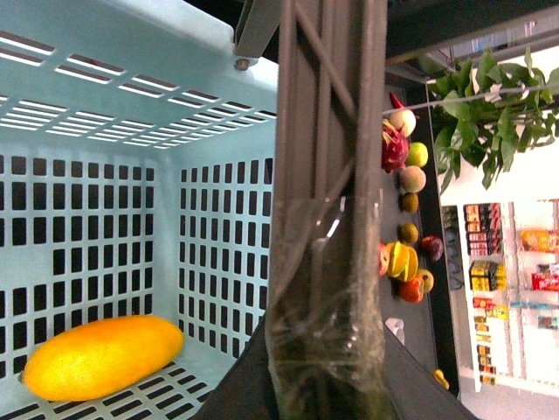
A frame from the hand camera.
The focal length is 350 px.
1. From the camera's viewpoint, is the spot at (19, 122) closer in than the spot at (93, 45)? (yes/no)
no
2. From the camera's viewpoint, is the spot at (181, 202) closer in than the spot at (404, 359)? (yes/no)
no
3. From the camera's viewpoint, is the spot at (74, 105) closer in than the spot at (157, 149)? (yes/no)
yes
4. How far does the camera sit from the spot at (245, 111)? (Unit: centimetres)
23.8
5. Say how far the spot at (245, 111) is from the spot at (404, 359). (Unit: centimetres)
19.4
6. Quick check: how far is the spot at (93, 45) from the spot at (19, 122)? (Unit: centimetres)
14.1
